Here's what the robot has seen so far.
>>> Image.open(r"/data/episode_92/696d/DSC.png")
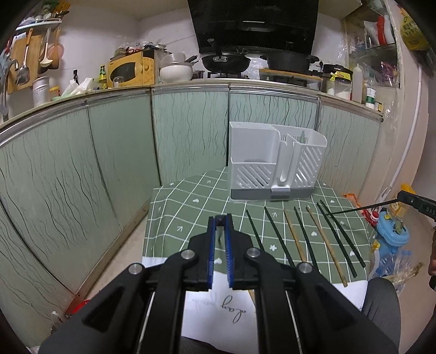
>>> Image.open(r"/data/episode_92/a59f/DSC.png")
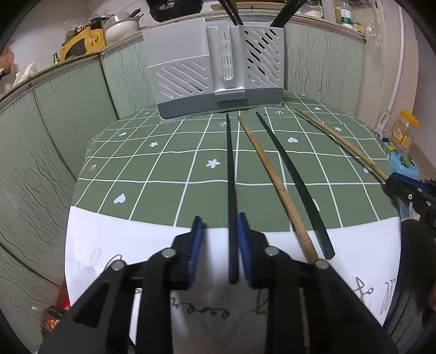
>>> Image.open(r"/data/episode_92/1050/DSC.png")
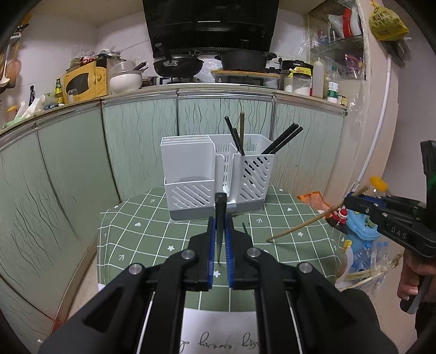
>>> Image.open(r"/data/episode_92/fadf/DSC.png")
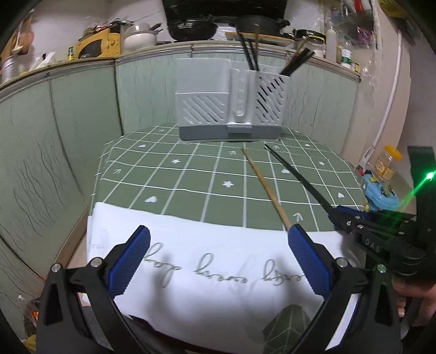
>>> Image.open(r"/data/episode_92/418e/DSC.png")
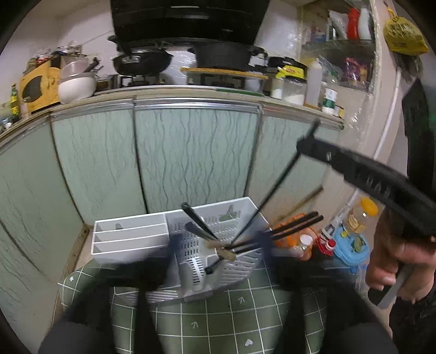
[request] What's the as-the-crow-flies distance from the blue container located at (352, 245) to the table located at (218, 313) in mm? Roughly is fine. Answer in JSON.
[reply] {"answer_mm": 793}
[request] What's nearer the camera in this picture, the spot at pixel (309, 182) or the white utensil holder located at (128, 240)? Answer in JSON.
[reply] {"answer": "white utensil holder located at (128, 240)"}
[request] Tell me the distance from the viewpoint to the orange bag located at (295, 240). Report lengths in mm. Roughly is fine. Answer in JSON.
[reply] {"answer_mm": 716}
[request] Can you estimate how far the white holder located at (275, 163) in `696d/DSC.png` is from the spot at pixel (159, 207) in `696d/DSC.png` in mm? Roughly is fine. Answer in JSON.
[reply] {"answer_mm": 303}
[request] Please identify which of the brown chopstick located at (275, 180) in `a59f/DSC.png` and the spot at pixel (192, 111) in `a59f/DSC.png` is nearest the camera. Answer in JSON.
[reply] {"answer": "brown chopstick located at (275, 180) in `a59f/DSC.png`"}
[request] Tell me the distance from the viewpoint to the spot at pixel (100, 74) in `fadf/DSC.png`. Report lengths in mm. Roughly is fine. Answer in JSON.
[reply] {"answer_mm": 558}
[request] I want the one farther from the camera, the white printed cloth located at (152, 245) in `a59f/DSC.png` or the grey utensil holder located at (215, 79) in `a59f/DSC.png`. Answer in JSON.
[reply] {"answer": "grey utensil holder"}
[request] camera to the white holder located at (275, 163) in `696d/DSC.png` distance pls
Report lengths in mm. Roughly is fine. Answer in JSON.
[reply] {"answer_mm": 368}
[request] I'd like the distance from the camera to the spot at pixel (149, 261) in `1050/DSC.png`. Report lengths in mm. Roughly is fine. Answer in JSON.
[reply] {"answer_mm": 282}
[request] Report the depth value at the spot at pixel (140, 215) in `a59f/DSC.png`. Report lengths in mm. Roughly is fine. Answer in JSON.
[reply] {"answer_mm": 141}
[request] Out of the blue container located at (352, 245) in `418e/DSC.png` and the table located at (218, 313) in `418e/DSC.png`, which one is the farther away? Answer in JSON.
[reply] {"answer": "blue container"}
